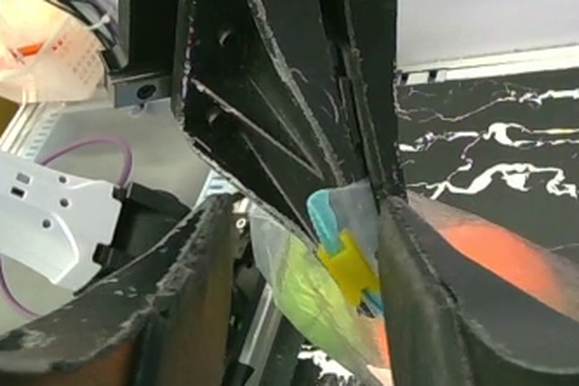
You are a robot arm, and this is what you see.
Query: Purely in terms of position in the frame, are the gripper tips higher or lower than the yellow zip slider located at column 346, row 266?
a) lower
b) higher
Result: b) higher
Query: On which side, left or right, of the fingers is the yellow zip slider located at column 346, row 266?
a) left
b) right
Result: b) right
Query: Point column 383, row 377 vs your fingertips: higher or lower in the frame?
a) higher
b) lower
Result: b) lower
